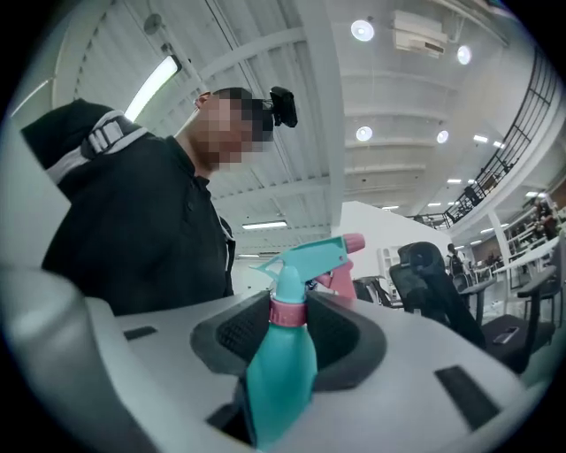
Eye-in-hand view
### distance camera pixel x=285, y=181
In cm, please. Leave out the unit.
228.7

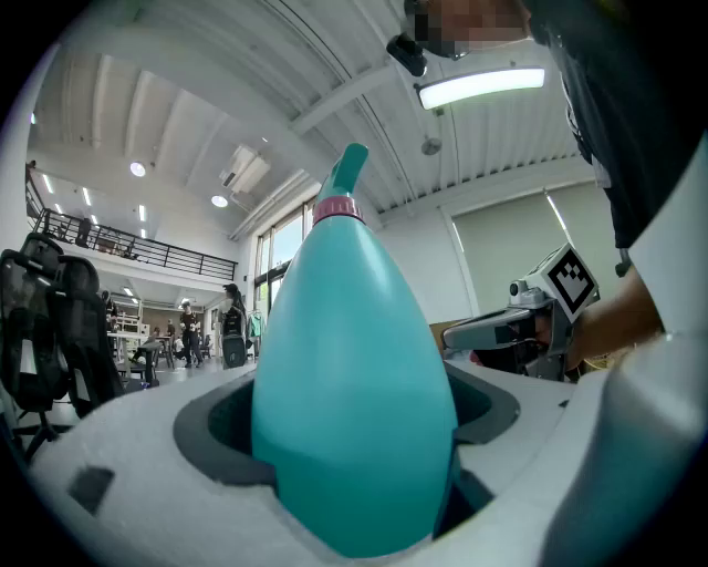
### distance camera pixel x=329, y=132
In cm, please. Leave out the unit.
129.8

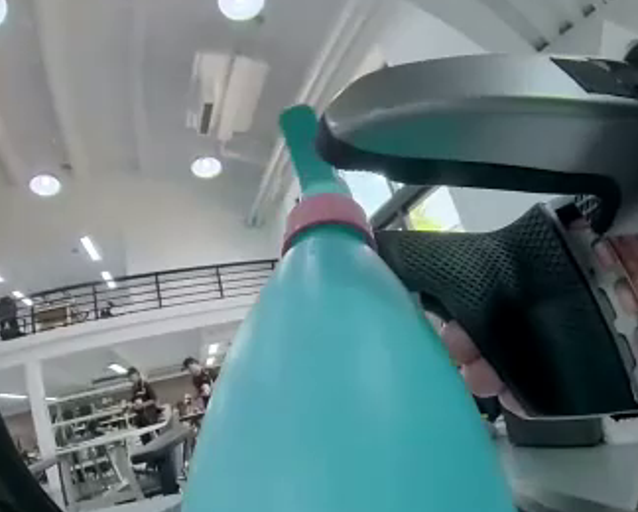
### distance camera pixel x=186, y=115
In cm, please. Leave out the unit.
495.8

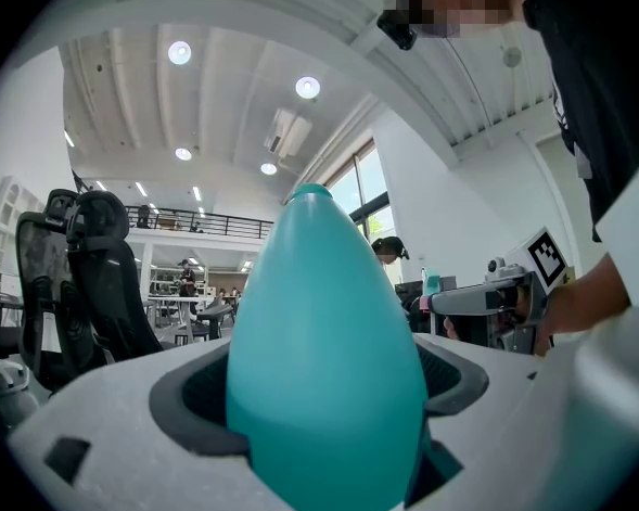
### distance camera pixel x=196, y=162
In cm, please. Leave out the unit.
455.9

